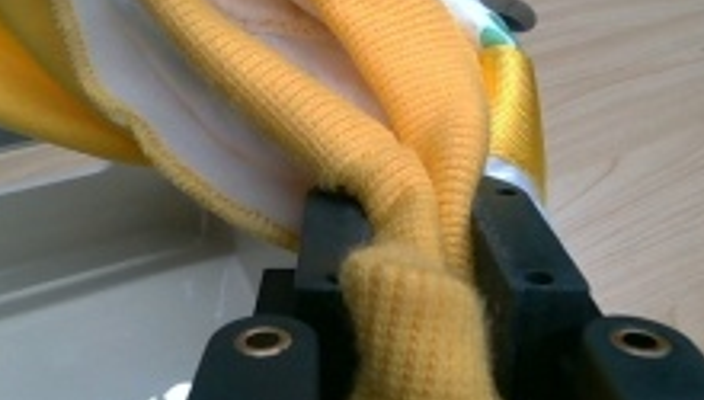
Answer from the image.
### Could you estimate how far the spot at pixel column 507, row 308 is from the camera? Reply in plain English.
Its depth is about 8.0 cm.

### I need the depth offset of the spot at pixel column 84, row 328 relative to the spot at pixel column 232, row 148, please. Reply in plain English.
Roughly 18.3 cm farther from the camera.

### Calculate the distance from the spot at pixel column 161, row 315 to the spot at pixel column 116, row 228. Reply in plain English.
Best guess: 4.6 cm.

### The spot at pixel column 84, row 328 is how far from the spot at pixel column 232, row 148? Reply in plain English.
Best guess: 21.7 cm.

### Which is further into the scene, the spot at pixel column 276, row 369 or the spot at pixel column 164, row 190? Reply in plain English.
It would be the spot at pixel column 164, row 190.

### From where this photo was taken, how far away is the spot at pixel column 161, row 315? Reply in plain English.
About 31.5 cm from the camera.

